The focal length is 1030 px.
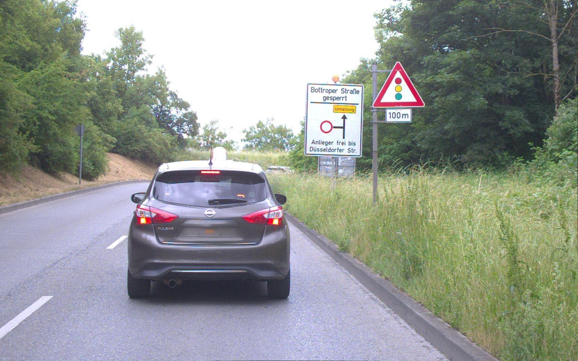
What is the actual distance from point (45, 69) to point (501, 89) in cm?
1700

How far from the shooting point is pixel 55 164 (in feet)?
158

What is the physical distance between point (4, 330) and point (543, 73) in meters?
30.8

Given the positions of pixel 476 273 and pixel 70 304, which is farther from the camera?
pixel 70 304

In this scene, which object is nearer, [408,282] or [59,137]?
[408,282]

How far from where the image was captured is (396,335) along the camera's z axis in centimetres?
925

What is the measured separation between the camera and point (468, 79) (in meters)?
33.9

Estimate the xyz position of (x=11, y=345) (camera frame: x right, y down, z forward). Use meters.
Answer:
(-2.27, 1.38, 8.51)

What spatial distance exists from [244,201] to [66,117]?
29.9 m

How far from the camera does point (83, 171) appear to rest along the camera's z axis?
160ft

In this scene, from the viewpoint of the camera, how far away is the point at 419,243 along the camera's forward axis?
11.3 meters

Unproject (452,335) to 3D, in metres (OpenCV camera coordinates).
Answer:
(1.35, 1.29, 8.40)

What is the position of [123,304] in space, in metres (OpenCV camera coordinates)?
(-1.73, 1.35, 10.94)

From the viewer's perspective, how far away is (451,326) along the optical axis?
8.76 metres

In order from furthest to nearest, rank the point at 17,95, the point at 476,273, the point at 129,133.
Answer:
the point at 129,133, the point at 17,95, the point at 476,273

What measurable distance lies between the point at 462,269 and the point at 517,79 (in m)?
27.2

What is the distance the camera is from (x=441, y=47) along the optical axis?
38.3 meters

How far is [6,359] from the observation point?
26.0 ft

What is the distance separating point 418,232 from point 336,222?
26.1ft

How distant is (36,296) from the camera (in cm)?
1139

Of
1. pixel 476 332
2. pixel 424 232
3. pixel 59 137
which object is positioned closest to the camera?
pixel 476 332

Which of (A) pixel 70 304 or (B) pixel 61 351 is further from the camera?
(A) pixel 70 304

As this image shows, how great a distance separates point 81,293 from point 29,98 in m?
23.3
